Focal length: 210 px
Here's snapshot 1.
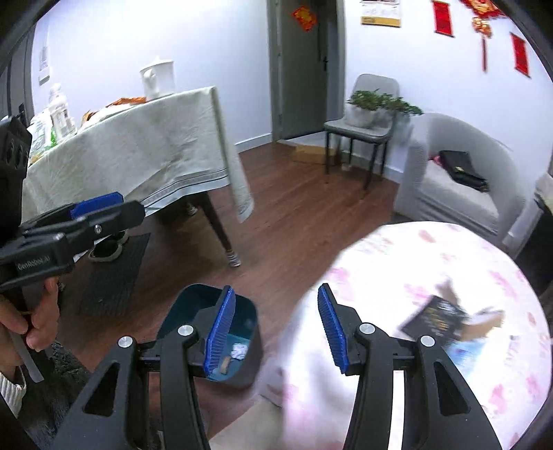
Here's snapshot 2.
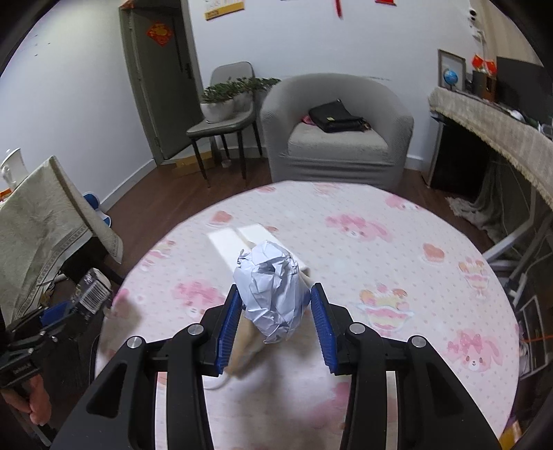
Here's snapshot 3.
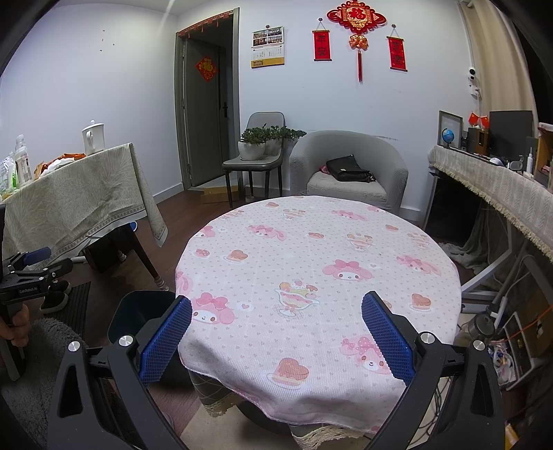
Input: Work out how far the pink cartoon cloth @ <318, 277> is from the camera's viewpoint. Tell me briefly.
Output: 28.6cm.
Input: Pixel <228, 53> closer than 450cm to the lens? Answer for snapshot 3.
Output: Yes
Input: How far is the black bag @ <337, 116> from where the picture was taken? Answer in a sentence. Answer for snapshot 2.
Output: The black bag @ <337, 116> sits about 100.3cm away.
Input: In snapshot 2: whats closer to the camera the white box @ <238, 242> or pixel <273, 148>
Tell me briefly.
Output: The white box @ <238, 242>, it seems.
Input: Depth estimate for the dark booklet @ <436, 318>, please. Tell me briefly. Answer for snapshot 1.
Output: About 15.8cm from the camera.
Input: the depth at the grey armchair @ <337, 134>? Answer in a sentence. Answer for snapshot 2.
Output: Its depth is about 94.8cm.
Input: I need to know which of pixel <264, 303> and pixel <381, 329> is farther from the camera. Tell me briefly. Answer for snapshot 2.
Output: pixel <381, 329>
